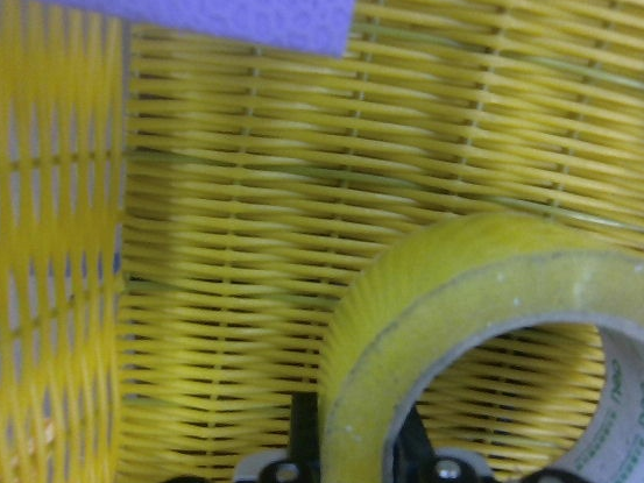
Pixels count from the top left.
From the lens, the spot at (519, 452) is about 203 millimeters away.
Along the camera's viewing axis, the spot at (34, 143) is 135 millimeters out.
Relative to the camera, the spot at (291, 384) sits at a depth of 191 millimeters.
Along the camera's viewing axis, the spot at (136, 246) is 173 millimeters out.
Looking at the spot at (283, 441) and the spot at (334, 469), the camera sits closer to the spot at (334, 469).
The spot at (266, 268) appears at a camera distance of 176 millimeters.
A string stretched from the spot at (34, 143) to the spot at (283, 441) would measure 131 millimeters.
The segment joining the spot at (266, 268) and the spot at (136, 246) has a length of 42 millimeters.
